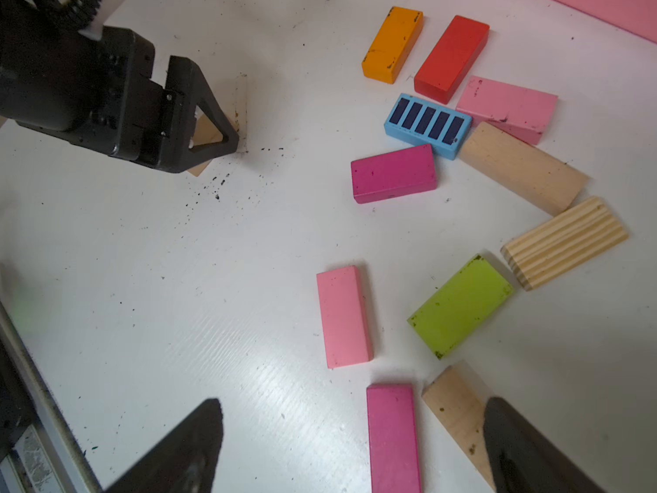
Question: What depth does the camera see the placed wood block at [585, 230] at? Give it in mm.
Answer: 181

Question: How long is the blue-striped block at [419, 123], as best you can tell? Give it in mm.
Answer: 58

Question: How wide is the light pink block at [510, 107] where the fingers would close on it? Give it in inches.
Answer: 1.2

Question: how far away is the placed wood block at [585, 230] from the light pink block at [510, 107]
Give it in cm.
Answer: 9.3

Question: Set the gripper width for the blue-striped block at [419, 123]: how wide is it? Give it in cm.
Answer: 3.3

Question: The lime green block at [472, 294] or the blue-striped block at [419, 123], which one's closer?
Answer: lime green block

